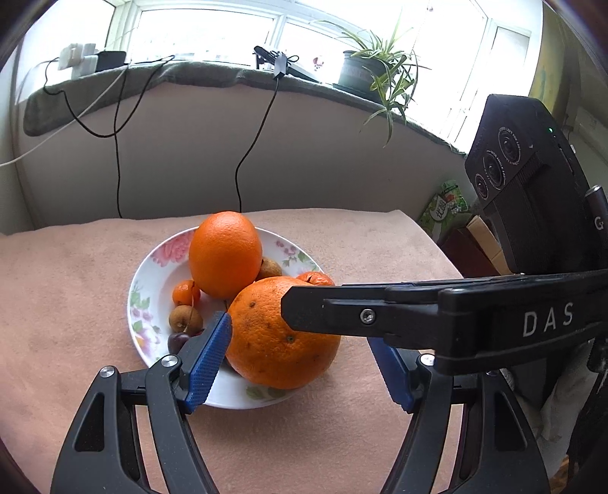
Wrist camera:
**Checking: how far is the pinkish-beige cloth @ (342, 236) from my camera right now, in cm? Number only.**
33.5

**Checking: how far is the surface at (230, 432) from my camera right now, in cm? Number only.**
12.4

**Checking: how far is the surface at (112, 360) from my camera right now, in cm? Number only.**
12.8

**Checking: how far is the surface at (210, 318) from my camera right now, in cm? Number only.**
18.4

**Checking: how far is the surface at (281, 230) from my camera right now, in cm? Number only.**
30.6

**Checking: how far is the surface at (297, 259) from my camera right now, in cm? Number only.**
23.7

